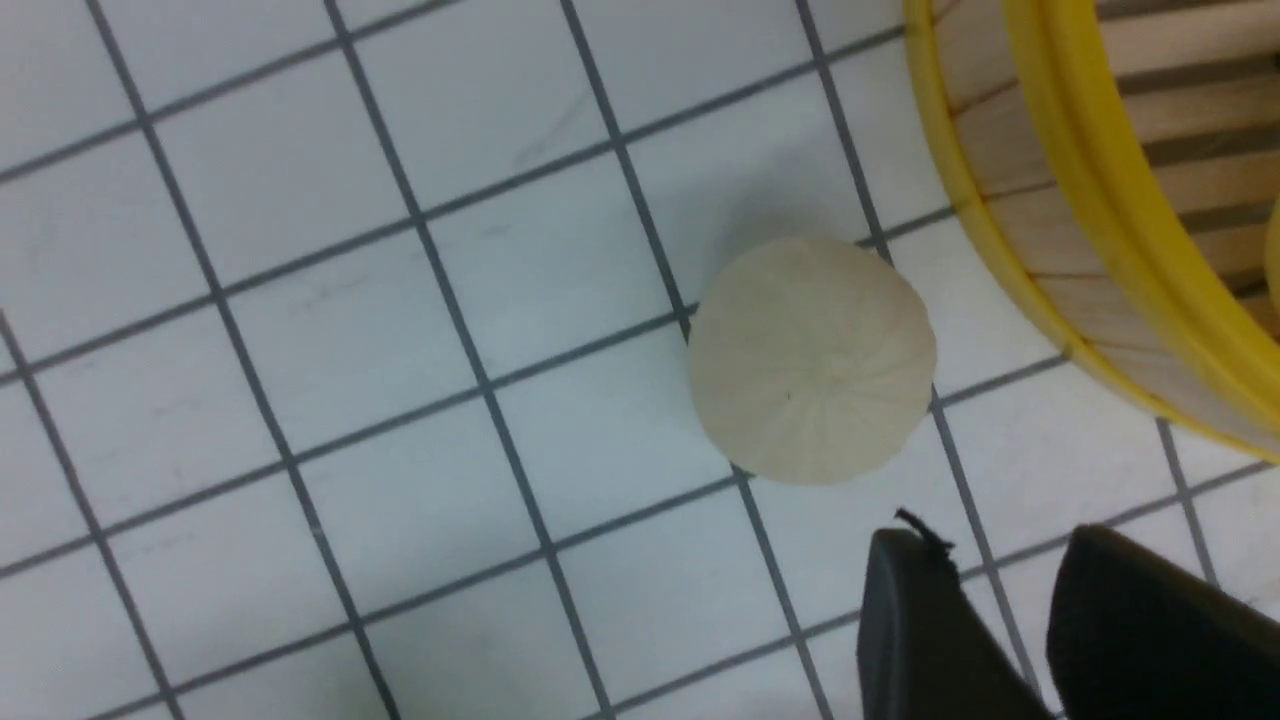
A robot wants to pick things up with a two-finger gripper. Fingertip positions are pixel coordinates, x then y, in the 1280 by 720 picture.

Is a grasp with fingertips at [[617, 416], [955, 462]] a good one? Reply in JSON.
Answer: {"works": true}

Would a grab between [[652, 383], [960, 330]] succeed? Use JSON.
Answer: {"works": false, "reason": "blocked"}

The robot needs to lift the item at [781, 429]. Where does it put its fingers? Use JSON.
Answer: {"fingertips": [[803, 199], [808, 508]]}

